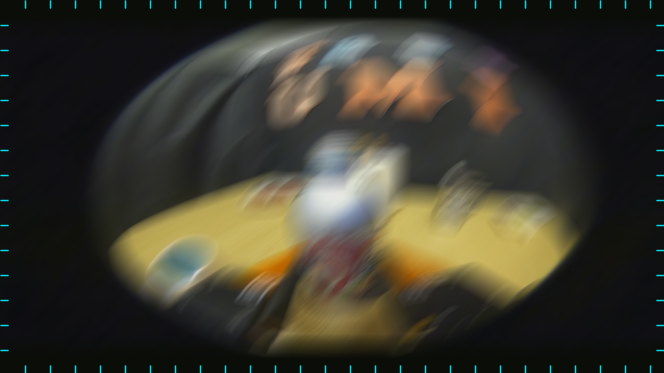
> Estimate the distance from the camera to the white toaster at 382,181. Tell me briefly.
Close to 32.6 cm.
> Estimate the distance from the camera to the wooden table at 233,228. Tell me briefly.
35.4 cm or so.
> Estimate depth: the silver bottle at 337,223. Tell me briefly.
9.7 cm or so.
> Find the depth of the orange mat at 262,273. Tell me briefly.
9.7 cm, roughly.
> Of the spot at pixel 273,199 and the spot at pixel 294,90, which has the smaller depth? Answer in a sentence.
The spot at pixel 273,199 sits closer.
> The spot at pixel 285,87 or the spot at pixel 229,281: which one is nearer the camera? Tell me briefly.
Closer: the spot at pixel 229,281
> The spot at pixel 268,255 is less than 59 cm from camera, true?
yes
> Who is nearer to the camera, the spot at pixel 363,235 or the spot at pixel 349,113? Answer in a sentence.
The closer one is the spot at pixel 363,235.
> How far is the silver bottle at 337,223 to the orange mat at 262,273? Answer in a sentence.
It comes to 6.8 cm.
